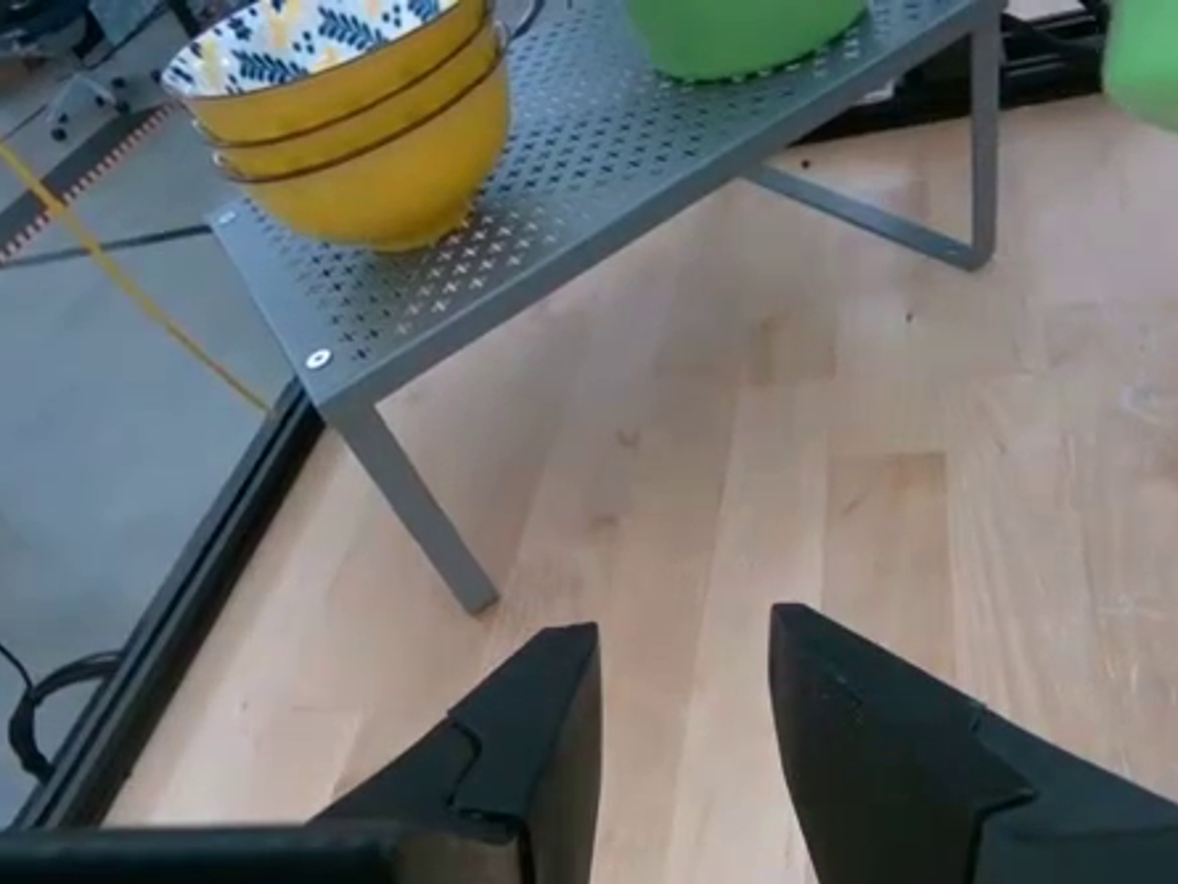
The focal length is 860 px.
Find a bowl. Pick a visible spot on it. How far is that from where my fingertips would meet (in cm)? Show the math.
Where the fingertips would meet: pixel (674, 635), depth ≈ 11.0 cm
Bowl: pixel (385, 199), depth ≈ 29.6 cm
Ahead = object depth - fingertip depth = 29.6 - 11.0 = 18.6 cm
Right of the fingertips ≈ -8.3 cm
Down from the fingertips ≈ -11.8 cm
Distance = √(ahead² + right² + down²) = √(18.6² + (-8.3)² + (-11.8)²) = 23.5 cm
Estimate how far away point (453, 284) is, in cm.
31.1
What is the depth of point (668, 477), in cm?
40.0
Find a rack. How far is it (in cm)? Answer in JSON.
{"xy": [631, 141], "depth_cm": 34.1}
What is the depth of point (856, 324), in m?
0.427
